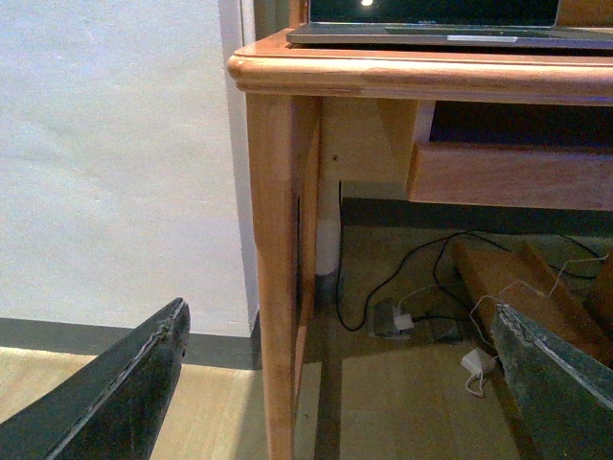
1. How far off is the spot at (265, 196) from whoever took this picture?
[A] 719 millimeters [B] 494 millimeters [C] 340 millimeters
[C] 340 millimeters
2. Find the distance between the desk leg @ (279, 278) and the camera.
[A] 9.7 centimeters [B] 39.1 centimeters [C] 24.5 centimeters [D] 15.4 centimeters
[B] 39.1 centimeters
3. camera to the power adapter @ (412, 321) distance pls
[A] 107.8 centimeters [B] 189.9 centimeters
[A] 107.8 centimeters
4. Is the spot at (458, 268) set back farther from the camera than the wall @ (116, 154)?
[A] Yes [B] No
[A] Yes
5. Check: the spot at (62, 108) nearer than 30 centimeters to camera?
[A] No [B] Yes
[A] No
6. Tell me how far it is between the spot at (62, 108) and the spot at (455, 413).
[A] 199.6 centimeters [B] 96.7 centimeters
[B] 96.7 centimeters
